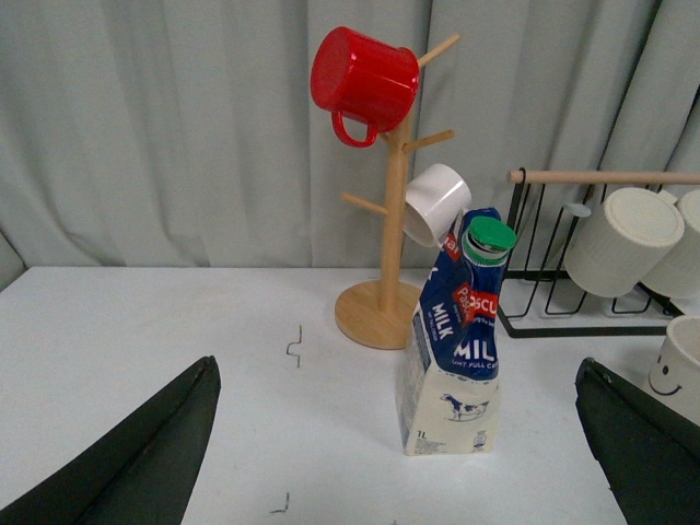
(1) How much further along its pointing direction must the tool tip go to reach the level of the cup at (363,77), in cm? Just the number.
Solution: 29.6
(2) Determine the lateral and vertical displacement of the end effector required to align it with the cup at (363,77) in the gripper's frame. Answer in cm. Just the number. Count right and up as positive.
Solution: (0.2, 2.9)
